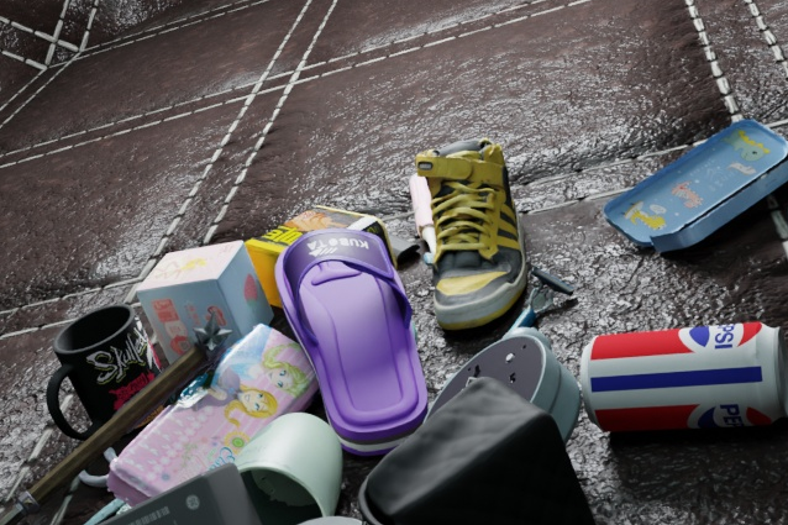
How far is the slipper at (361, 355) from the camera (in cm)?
96.2
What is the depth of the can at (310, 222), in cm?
116.7
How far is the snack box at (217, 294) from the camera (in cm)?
113.5
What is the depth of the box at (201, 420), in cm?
93.9
